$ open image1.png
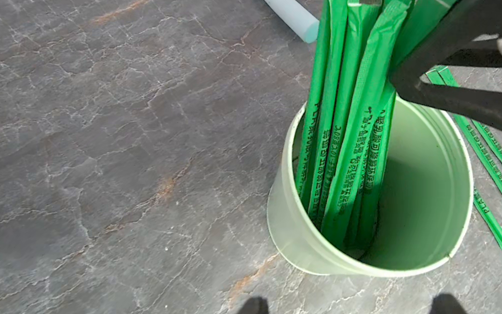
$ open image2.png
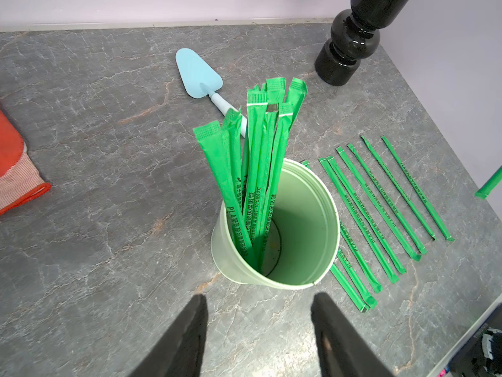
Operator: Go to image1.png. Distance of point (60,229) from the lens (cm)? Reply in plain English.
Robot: Maybe 31.4 cm.
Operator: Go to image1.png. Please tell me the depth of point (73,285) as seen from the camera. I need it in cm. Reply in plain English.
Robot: 30.3 cm from the camera.
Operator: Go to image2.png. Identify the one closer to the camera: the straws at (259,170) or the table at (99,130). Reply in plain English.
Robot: The straws, I think.
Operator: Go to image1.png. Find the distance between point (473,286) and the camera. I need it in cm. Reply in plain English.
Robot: It's roughly 29.6 cm from the lens.
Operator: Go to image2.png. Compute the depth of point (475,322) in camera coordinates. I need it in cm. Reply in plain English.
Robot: It's about 36.5 cm away.
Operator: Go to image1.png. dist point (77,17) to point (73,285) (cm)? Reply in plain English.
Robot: About 22.2 cm, straight-line.
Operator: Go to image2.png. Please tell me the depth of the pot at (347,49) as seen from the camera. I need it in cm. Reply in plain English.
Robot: About 41.6 cm.
